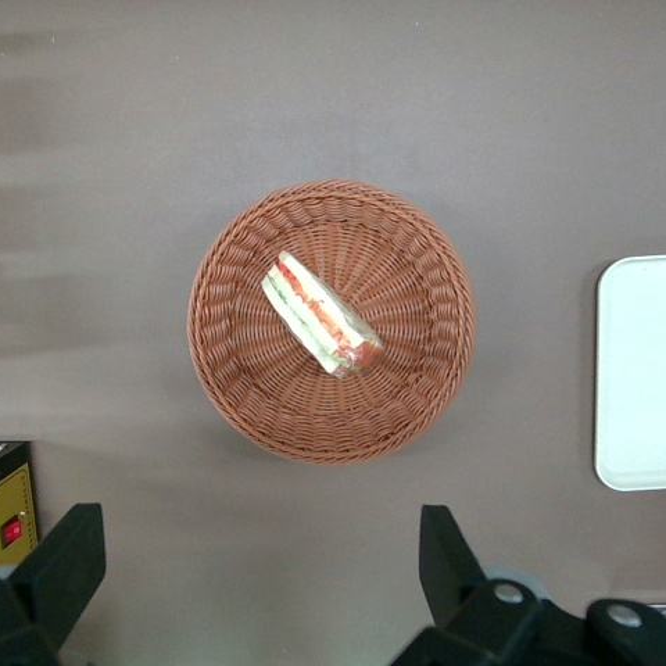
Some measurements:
1. teleop check: sideways distance from claw to the basket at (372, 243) (m)? Roughly is fine.
Right 0.08 meters
2. I'd like the distance from the camera to the basket. (in m) Roughly is fine.
0.57 meters
